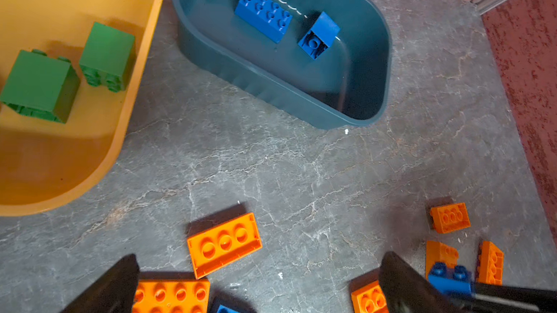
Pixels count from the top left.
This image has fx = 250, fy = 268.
Prompt: If the camera had to face the chunky green lego at [39, 91] squarely, which way would it rotate, left or right?
Response: left

Prompt: In a mirror-image copy of this photo, is the green brick at [107, 61] to the left or right of the orange lego at [226, 243]?
Response: right

Prompt: If the image is read out row by row starting from the top, is the green brick at [107, 61] reached before the orange lego at [226, 243]?
Response: yes

